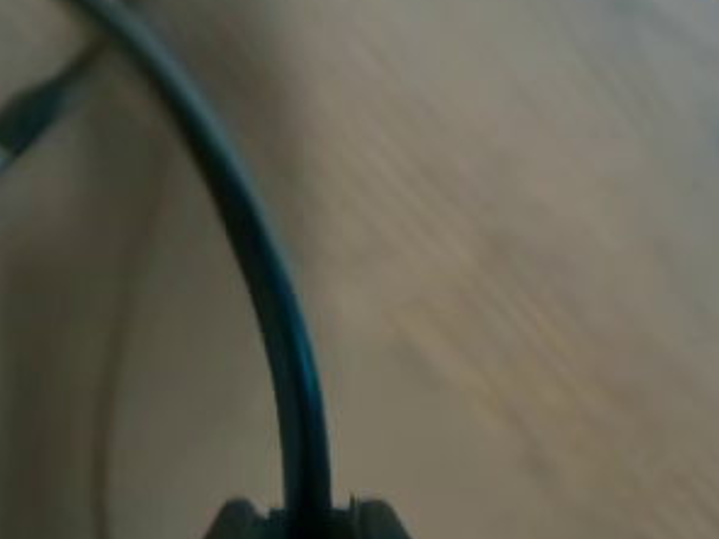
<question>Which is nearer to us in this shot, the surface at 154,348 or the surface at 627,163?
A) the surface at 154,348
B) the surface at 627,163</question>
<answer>A</answer>
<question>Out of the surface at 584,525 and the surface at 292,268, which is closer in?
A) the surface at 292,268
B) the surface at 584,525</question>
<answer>A</answer>
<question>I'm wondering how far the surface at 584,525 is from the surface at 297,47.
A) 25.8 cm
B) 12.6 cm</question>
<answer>A</answer>
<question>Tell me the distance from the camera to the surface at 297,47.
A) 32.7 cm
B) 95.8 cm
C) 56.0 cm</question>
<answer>A</answer>
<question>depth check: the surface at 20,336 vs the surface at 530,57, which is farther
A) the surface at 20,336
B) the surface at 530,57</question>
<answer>B</answer>
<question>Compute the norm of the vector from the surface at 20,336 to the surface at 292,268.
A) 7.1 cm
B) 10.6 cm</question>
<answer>B</answer>
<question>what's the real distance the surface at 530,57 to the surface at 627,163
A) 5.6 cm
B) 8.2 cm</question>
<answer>B</answer>
